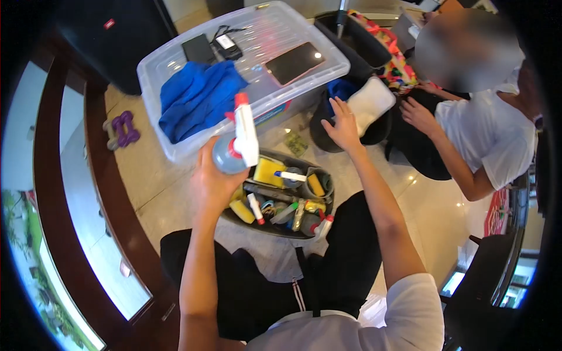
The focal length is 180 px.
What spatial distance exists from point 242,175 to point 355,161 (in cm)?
26.0

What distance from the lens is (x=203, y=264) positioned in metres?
0.26

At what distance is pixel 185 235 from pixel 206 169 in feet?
0.50

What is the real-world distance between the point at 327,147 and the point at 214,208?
552 mm

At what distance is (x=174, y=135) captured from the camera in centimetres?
33.8

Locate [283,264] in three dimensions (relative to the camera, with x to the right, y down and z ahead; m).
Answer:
(0.029, 0.366, 0.647)

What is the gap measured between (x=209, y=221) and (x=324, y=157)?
0.55 metres

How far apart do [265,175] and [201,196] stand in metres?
0.30

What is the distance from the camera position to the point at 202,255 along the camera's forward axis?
261 mm

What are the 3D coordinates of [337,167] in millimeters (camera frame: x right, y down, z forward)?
(257, -20, 715)

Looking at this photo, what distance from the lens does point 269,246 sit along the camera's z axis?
2.137 ft

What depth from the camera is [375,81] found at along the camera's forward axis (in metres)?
0.45

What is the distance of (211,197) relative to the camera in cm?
28.1

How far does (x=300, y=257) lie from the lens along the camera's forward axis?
1.650ft

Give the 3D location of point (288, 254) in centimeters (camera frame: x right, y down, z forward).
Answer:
(5.1, 32.2, 65.7)

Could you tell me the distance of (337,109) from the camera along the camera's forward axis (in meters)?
0.43

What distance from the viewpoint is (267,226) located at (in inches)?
21.87
